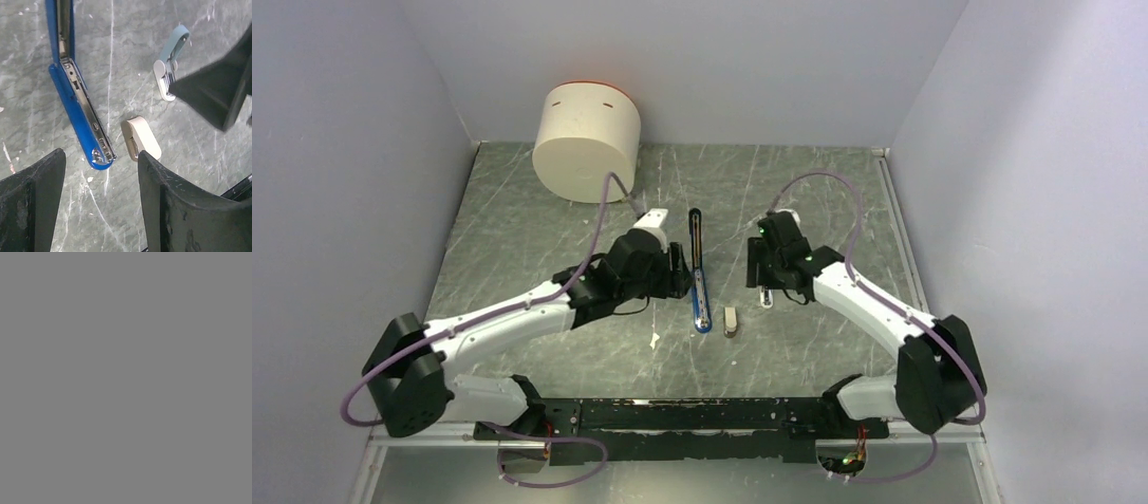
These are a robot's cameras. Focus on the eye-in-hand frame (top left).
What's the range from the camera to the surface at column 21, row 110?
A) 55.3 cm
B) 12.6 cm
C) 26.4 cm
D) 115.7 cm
C)
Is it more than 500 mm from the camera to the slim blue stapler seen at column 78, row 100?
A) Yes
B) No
B)
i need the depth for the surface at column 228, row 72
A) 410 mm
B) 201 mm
B)
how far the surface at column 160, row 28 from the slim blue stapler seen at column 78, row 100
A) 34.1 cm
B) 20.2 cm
B)
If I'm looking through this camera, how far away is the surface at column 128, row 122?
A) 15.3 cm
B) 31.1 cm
B)
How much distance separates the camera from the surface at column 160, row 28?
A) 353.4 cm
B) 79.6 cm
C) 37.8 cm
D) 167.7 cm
C)
